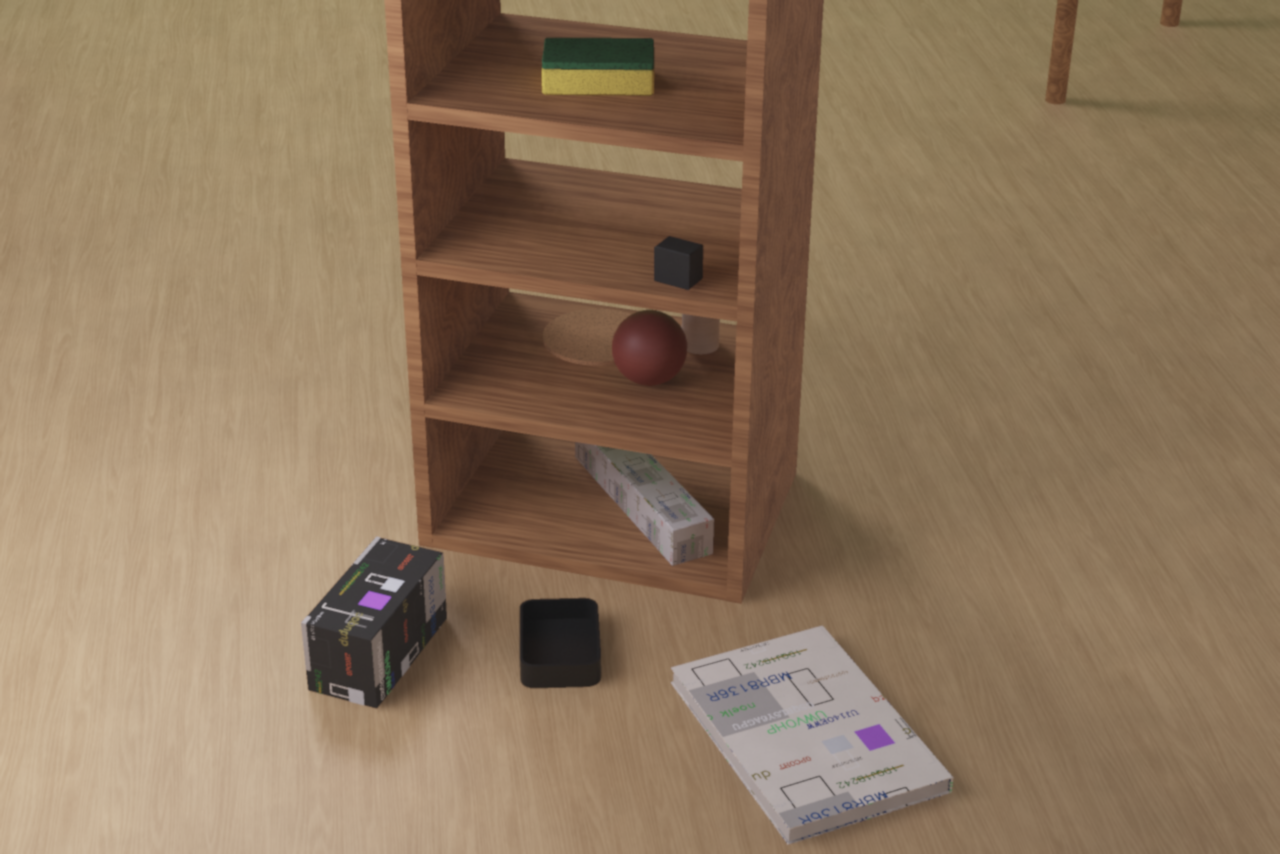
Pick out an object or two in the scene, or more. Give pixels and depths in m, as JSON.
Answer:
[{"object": "ball", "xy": [649, 347], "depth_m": 1.703}]

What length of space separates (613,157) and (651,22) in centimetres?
49.9

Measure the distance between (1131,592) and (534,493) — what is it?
21.63 inches

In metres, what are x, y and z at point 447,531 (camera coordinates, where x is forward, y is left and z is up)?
(1.796, 0.175, -0.095)

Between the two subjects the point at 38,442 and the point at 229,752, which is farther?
the point at 38,442

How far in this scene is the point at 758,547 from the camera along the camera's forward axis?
5.800 feet

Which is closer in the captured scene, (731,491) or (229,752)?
(229,752)

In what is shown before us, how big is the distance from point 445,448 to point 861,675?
0.436 meters

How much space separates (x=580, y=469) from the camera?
188.6 cm

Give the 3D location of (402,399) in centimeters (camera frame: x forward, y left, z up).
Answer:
(202.1, 24.3, 2.8)

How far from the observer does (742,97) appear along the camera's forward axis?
158.7 cm

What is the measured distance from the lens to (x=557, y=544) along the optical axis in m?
1.780

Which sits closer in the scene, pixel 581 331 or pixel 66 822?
pixel 66 822

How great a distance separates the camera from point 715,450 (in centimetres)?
165.6

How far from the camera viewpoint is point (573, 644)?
167.3 cm

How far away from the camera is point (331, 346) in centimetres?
211.3

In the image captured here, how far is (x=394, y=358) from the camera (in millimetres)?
2092

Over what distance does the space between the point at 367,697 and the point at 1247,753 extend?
27.70 inches
